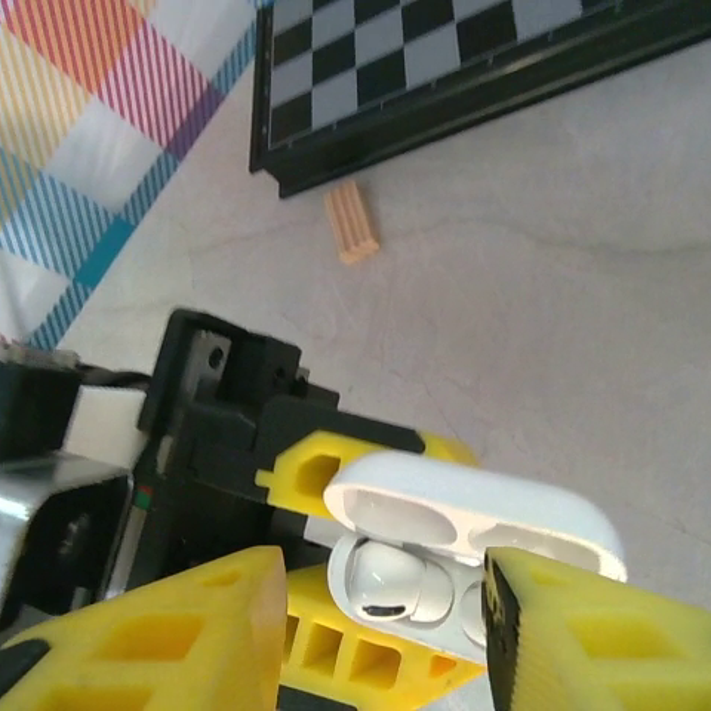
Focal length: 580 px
Looking at a transparency of this image from its reverse side, is the case seen at (499, 502) to the right or left?
left
Would the small wooden block seen at (351, 222) need a longer hook than the earbud seen at (388, 571) to pull it in to the camera?
yes
Leaving out the nearer of the small wooden block seen at (351, 222) and the earbud seen at (388, 571) to the camera, is the earbud seen at (388, 571) the one left?
no
